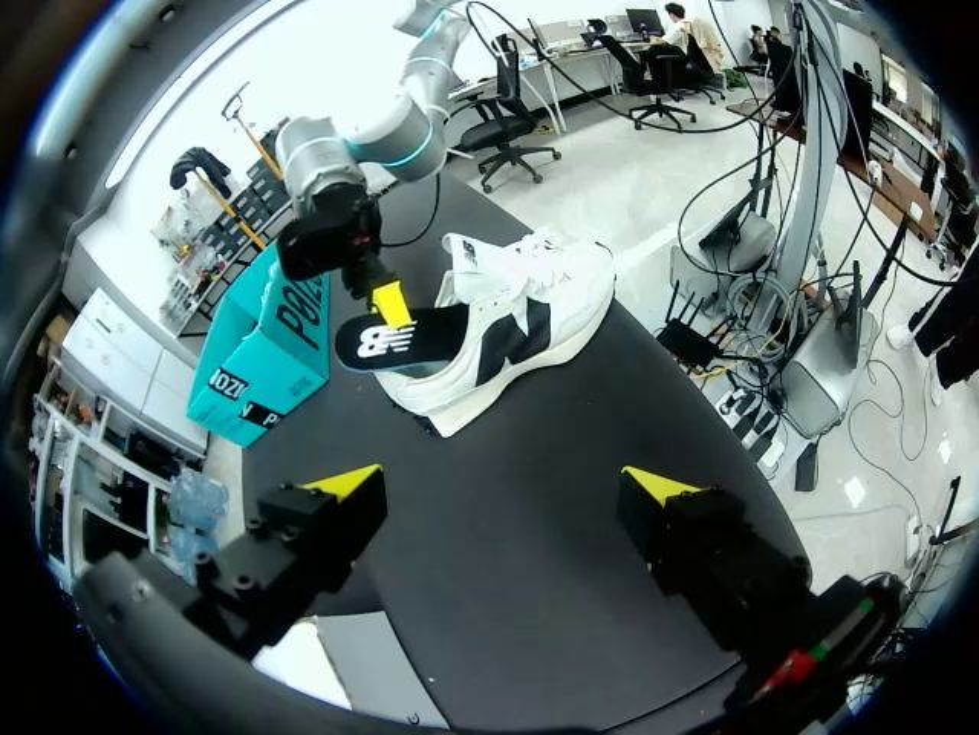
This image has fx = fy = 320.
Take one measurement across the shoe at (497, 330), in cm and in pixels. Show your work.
Real size ≈ 24.2 cm
Endpoints: (444, 436), (545, 236)
Size in the image = √((545 − 444)² + (436 − 236)²) = 224 px
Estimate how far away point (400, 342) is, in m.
0.280
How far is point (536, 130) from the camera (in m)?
2.639
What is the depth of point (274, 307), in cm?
41.7
